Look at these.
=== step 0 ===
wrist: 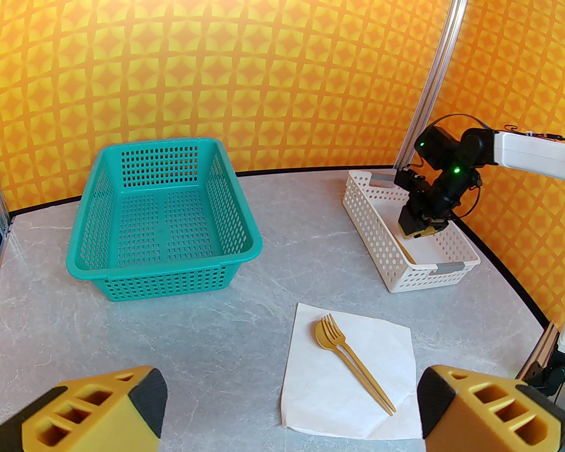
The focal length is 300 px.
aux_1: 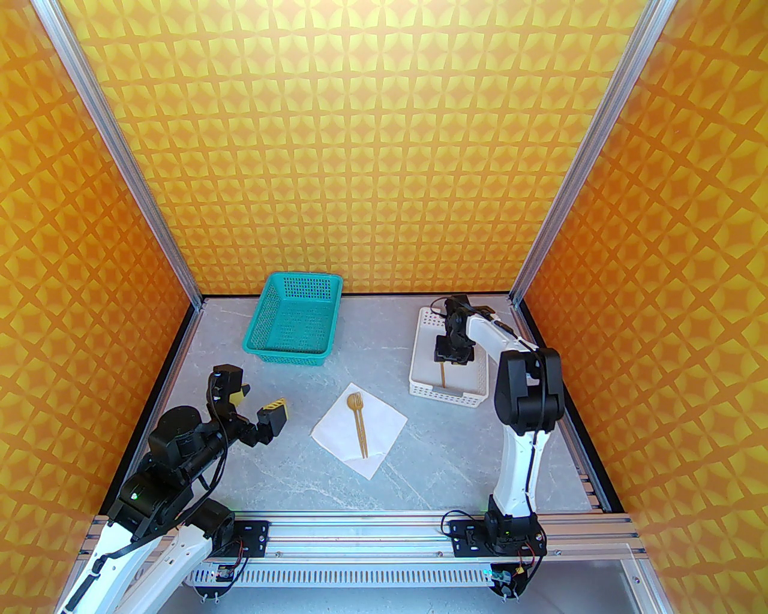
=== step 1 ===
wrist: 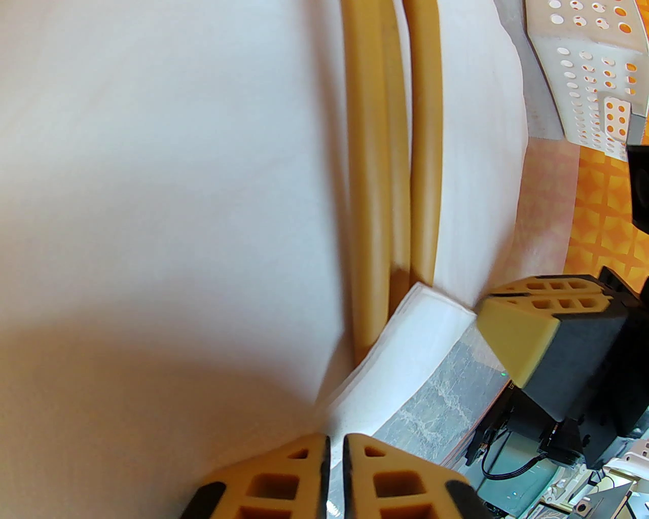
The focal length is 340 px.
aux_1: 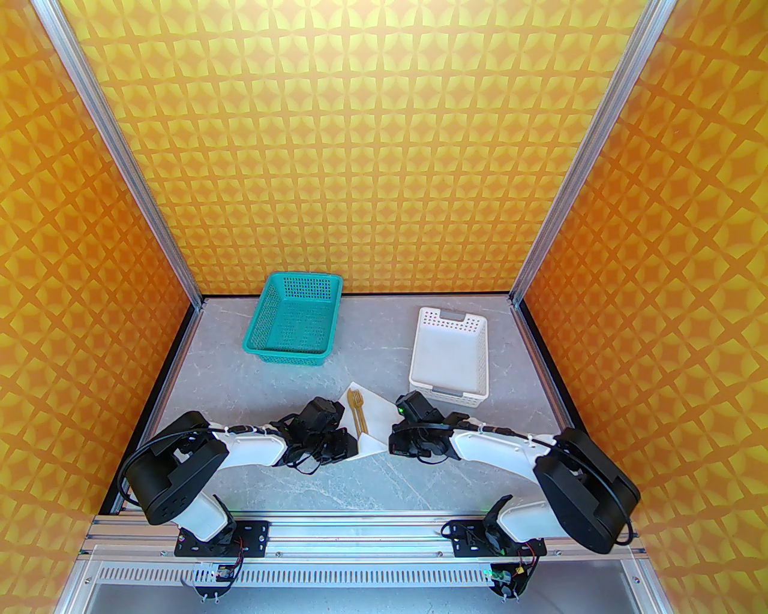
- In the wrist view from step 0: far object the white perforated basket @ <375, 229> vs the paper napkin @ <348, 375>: white perforated basket
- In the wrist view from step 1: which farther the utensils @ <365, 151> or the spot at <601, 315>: spot at <601, 315>
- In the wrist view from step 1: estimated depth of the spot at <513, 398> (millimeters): 336
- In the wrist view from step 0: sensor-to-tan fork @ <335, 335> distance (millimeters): 407
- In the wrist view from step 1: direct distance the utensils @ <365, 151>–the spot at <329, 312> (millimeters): 35
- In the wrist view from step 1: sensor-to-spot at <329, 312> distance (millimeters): 74
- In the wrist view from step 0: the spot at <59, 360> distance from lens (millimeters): 281
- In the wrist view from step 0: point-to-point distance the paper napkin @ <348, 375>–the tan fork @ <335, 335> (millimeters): 63
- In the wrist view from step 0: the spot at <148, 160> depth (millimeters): 547
